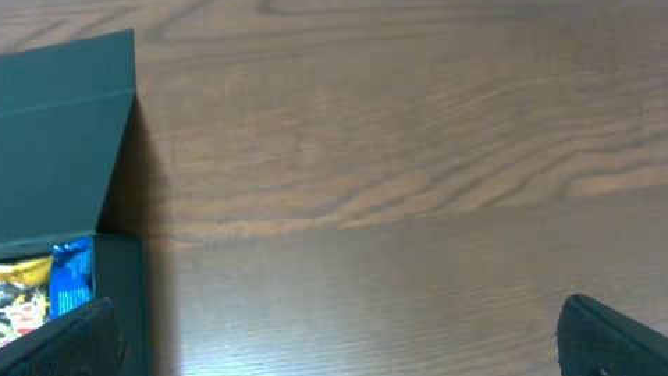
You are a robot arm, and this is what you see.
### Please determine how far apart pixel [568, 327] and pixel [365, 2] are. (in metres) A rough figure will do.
Approx. 0.46 metres

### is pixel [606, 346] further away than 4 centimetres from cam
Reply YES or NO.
YES

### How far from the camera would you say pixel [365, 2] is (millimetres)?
Approx. 492 millimetres

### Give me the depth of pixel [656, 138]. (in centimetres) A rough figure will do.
Approx. 43 centimetres

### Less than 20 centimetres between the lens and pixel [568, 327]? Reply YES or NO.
YES

